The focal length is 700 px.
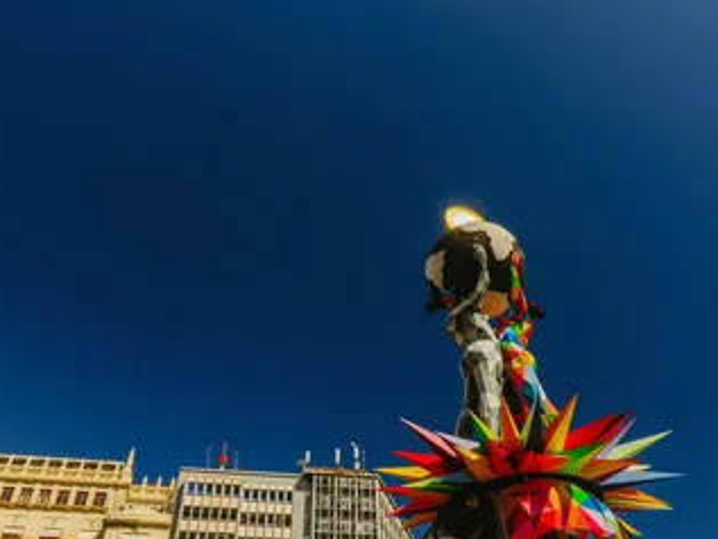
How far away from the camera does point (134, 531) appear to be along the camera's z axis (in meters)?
48.4

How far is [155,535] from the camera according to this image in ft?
159

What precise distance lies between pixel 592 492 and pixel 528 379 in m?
3.28

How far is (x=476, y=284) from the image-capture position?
1665 centimetres

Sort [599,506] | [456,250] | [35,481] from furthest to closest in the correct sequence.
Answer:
[35,481], [456,250], [599,506]

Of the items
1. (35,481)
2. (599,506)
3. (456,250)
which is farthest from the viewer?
(35,481)

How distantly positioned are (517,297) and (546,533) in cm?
679

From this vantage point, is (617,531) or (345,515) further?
(345,515)

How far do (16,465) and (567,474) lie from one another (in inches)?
2034

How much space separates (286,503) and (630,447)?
48.6 meters

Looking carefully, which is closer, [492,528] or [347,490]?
[492,528]

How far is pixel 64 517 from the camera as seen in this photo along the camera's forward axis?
161 feet

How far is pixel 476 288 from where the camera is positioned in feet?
54.2

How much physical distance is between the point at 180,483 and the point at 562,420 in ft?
167

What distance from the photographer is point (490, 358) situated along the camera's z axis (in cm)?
1520

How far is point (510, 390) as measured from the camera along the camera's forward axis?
1580 centimetres

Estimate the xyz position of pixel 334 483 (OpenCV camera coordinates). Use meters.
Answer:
(-2.11, 18.48, 59.17)

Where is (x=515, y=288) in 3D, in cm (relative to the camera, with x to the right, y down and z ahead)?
(390, 53, 1740)

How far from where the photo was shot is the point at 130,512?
1932 inches

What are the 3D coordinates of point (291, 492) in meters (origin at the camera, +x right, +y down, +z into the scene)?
(-5.77, 19.16, 58.85)

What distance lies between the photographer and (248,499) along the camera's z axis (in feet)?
189

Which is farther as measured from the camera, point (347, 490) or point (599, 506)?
point (347, 490)

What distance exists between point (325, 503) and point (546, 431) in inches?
1913
